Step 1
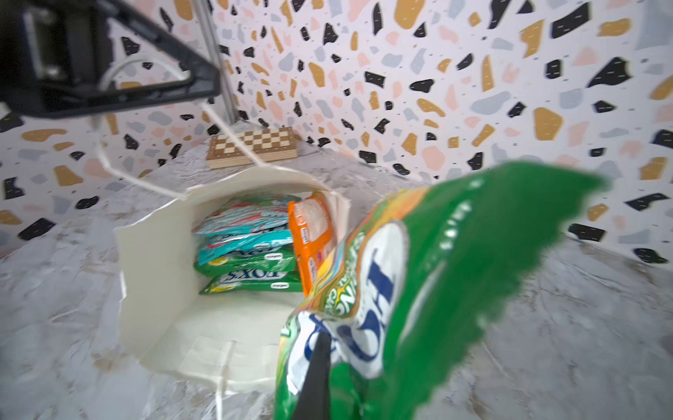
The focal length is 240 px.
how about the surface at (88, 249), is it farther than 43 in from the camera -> no
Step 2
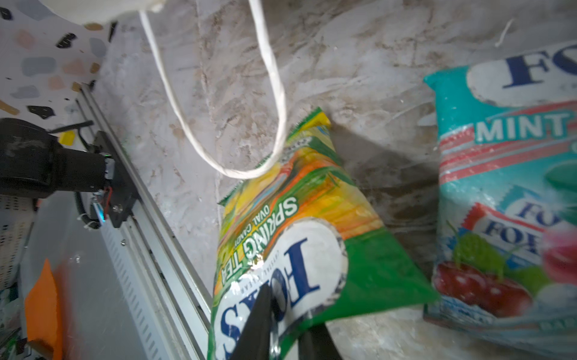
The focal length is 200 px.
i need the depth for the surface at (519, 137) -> around 3.7 in
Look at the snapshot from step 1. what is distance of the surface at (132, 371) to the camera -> around 13.0 in
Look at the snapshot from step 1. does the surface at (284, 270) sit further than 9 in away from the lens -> yes
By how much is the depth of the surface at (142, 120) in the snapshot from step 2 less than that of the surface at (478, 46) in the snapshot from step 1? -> 3.1 in
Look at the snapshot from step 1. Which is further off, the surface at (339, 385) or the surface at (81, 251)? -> the surface at (81, 251)
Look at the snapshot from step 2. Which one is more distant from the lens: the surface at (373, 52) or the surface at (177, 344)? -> the surface at (177, 344)
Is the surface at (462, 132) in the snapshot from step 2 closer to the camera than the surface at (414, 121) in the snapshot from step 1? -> yes
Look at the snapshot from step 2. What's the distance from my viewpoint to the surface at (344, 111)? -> around 6.7 in
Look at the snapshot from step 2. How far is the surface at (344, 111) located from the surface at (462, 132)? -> around 3.3 in
